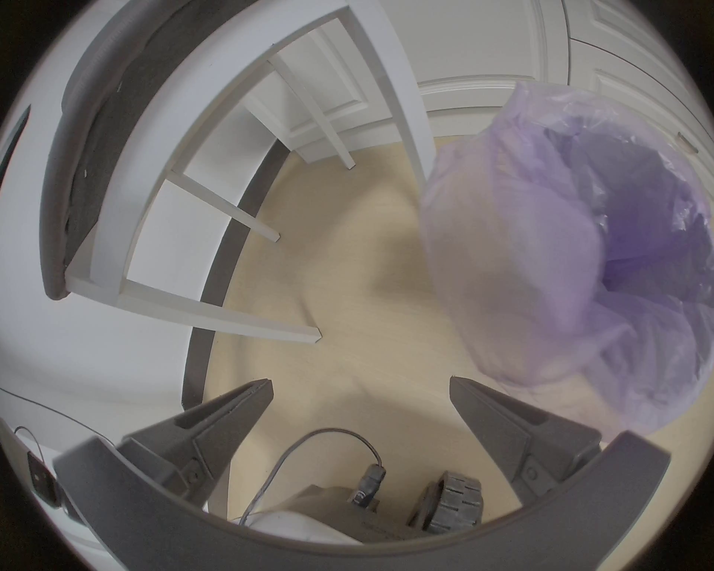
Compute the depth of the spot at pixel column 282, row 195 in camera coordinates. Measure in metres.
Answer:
0.680 metres.
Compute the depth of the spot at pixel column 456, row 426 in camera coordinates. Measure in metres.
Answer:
0.237 metres.
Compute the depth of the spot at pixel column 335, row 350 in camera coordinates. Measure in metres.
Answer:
0.378 metres.
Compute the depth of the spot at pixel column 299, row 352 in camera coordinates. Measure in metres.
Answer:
0.420 metres.
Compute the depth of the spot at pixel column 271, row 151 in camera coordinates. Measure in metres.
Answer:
0.716 metres.
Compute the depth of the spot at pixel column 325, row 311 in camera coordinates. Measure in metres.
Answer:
0.417 metres.
